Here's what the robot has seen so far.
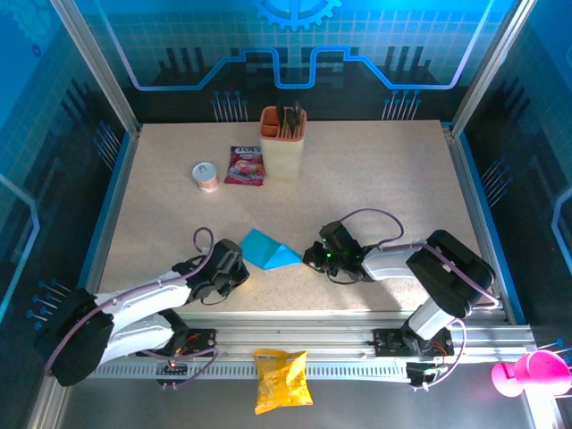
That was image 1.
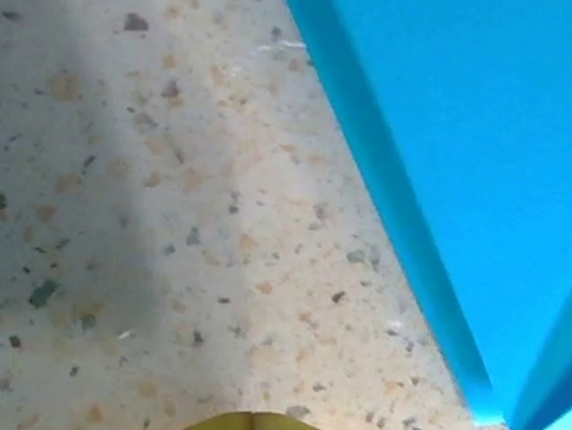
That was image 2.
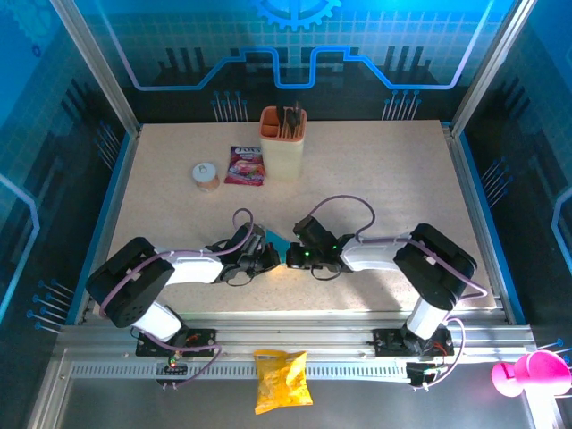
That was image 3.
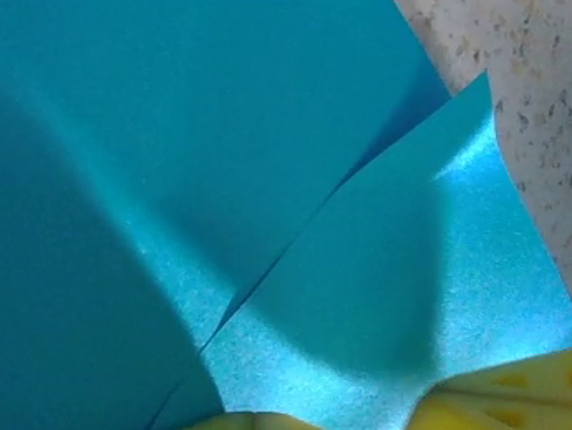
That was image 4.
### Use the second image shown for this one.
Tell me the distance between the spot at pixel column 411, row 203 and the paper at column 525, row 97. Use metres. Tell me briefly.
0.029 meters or so.

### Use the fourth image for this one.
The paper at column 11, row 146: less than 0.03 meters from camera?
No.

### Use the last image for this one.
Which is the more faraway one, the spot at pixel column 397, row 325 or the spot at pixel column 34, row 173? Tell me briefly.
The spot at pixel column 397, row 325.

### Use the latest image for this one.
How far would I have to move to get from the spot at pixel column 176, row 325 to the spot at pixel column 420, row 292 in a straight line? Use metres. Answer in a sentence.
The distance is about 0.047 meters.

